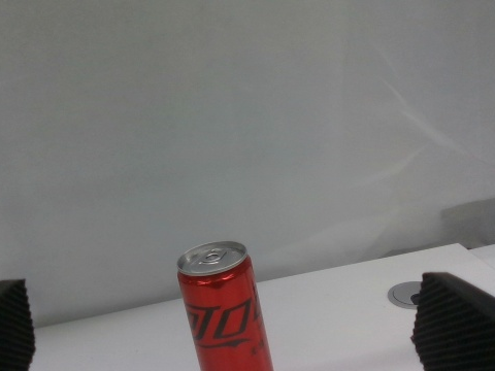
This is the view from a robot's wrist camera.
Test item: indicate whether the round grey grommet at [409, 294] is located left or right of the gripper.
Right.

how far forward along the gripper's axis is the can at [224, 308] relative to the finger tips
The can at [224, 308]: 15.9 cm.

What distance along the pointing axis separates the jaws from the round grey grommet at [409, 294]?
33.2 cm forward.

